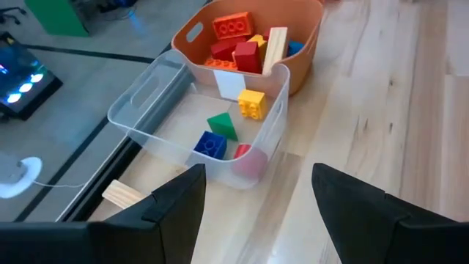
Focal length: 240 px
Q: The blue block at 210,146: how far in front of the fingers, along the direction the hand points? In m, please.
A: 0.178 m
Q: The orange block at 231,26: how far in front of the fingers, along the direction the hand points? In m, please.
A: 0.335 m
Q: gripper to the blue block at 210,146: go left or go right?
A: left
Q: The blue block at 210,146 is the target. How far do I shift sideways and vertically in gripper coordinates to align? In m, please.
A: left: 0.043 m; down: 0.061 m
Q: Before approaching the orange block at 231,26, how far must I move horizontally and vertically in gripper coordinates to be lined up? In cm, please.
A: left: 1.9 cm; up: 9.0 cm
